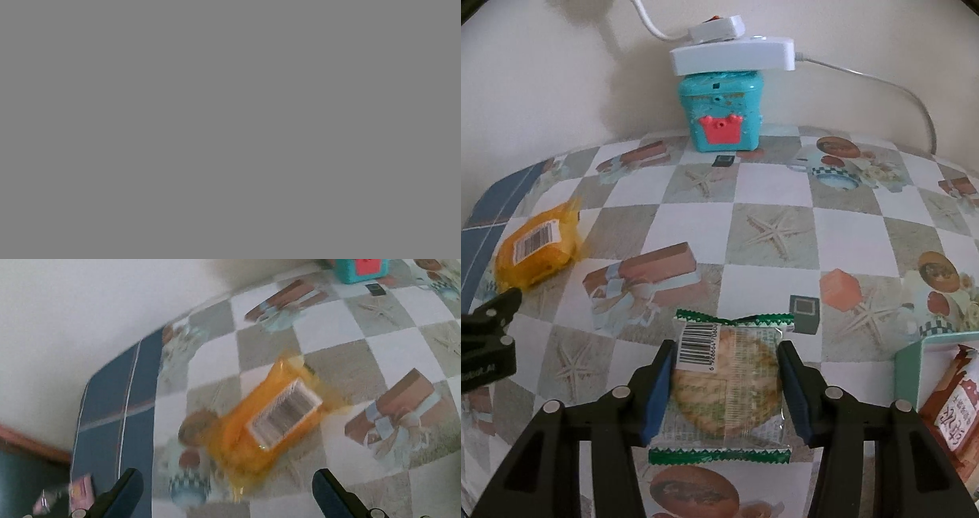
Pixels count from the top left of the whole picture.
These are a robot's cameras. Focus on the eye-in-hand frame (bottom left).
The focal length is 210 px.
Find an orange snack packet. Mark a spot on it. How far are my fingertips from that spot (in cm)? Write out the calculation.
Where the fingertips would meet: at (226, 466), depth ~ 13.1 cm
Orange snack packet: at (263, 429), depth ~ 13.8 cm
Ahead = object depth - fingertip depth = 13.8 - 13.1 = 0.7 cm
Right of the fingertips ~ 2.5 cm
Down from the fingertips ~ -2.3 cm
Total distance = sqrt(ahead**2 + right**2 + down**2) = sqrt(0.7**2 + 2.5**2 + (-2.3)**2) = 3.5 cm
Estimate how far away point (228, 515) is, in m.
0.169
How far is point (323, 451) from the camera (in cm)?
15.0
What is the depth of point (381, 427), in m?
0.131
